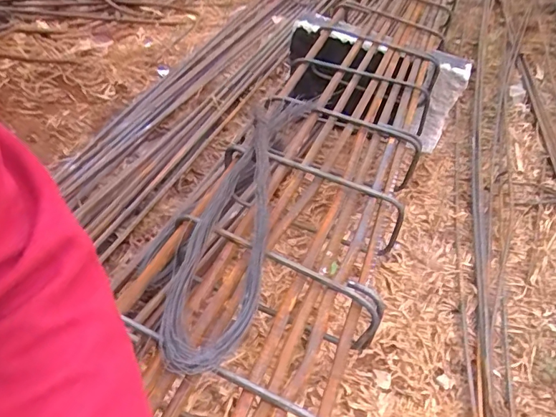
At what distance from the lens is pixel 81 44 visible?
1274 millimetres

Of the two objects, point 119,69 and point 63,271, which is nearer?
point 63,271

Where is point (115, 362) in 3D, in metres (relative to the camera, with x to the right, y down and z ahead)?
(-0.089, 0.084, 0.260)

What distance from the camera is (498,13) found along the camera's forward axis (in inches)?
54.82

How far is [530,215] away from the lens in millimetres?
883

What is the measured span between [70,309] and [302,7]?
1.492 meters

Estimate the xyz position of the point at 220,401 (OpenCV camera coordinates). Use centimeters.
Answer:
(-7.5, 25.3, 61.6)

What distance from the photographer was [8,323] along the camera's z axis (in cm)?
23.8

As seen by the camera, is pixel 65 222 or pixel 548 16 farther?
pixel 548 16

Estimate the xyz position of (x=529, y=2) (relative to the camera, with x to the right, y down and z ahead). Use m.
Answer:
(0.799, -0.654, 1.449)

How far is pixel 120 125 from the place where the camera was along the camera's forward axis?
105.3 cm

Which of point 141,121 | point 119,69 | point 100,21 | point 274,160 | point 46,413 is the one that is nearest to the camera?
point 46,413

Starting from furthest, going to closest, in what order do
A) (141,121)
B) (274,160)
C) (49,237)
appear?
(141,121) → (274,160) → (49,237)

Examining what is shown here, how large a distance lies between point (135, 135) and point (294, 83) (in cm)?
38.5

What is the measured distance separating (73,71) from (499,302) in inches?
41.84

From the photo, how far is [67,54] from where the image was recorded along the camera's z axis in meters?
1.204

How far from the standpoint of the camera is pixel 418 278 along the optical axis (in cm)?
74.7

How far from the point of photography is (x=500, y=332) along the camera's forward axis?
69.6cm

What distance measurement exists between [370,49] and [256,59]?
0.546m

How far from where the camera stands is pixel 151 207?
895 millimetres

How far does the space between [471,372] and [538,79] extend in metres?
0.896

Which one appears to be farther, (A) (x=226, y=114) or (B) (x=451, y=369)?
(A) (x=226, y=114)

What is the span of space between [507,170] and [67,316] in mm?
949
